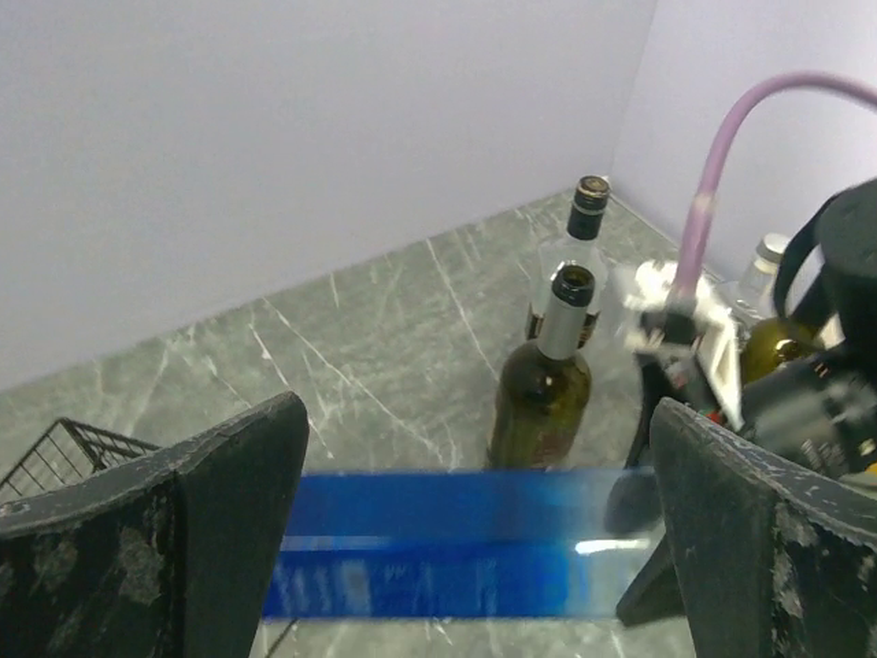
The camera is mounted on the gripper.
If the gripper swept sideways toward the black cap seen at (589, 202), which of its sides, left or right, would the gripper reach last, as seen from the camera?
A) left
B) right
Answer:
B) right
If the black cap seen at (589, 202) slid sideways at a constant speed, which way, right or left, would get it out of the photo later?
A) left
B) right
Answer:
A) left
